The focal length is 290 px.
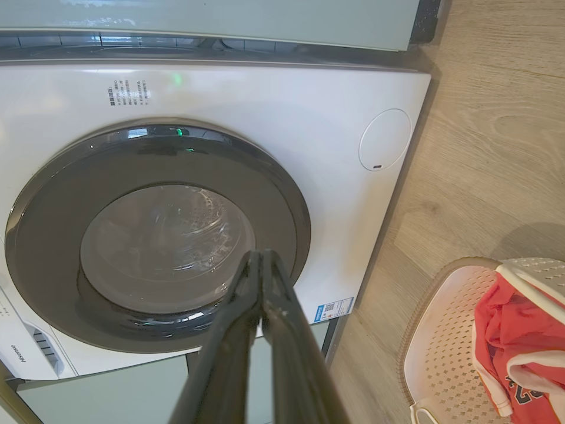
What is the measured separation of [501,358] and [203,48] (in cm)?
58.1

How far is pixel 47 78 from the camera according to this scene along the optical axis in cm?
32.6

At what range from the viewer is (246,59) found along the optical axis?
15.93 inches

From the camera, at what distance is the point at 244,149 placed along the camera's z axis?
16.05 inches

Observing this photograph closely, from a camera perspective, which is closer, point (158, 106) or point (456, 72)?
point (158, 106)

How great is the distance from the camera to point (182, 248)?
1.768 ft

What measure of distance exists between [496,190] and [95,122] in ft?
1.924

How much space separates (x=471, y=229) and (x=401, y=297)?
0.787ft

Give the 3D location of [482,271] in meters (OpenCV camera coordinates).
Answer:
(0.243, 0.072, 0.370)

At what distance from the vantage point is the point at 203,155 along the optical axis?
39.9cm

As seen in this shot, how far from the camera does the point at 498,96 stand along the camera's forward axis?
0.444 m

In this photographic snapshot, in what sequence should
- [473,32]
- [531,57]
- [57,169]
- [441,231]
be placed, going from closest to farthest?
[57,169] → [531,57] → [473,32] → [441,231]

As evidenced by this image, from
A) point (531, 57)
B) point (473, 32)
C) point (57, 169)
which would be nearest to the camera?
point (57, 169)

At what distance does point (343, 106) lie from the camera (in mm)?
480

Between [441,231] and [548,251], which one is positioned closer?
[548,251]

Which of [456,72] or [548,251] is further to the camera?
[456,72]

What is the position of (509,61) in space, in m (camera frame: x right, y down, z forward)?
(0.321, -0.213, 0.423)

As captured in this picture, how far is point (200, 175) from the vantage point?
426mm

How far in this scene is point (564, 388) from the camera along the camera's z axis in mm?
341

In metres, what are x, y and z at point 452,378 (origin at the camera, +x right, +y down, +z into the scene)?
(0.273, 0.267, 0.483)

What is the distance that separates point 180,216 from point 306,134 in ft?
0.841

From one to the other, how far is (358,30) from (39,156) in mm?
493

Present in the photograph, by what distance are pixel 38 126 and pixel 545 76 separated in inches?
26.02
